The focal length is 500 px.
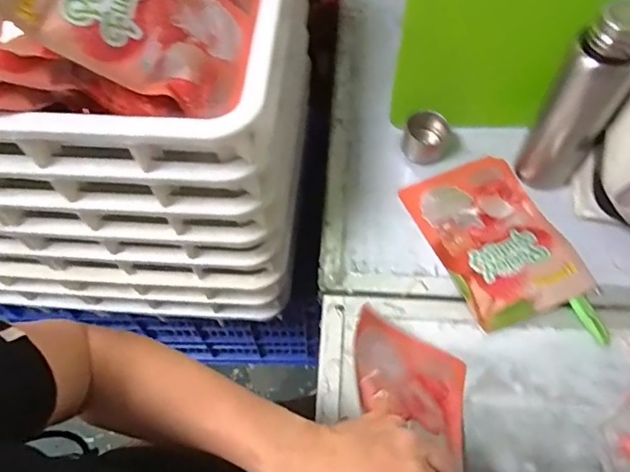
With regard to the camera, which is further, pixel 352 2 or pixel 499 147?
pixel 352 2

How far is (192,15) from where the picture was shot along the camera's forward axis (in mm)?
465

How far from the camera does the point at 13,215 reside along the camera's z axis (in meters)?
0.577

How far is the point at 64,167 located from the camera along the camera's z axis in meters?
0.480

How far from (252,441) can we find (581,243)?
0.506m

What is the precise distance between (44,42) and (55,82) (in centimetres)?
4.6

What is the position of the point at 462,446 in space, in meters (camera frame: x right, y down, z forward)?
(0.153, 0.219, 0.511)

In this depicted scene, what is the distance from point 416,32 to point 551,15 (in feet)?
0.714

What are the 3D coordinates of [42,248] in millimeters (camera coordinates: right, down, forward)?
(-350, 16, 641)

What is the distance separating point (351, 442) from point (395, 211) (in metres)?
0.369

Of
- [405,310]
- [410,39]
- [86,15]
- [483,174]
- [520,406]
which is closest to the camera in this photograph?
[86,15]

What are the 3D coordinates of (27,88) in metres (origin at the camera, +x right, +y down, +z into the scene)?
(-0.244, -0.125, 0.423)

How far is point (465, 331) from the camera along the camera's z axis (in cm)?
58.9

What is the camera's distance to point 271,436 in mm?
369

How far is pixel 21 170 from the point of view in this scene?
0.484 meters

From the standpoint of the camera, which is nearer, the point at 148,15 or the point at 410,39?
the point at 148,15

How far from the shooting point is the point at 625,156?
0.570 meters

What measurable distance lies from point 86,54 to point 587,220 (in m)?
0.614

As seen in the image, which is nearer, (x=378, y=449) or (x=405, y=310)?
(x=378, y=449)

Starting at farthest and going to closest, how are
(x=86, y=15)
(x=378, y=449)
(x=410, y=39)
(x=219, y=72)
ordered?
1. (x=410, y=39)
2. (x=219, y=72)
3. (x=86, y=15)
4. (x=378, y=449)

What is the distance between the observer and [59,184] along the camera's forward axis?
0.532 m

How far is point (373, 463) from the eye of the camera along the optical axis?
0.351m

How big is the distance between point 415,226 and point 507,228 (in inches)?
4.71
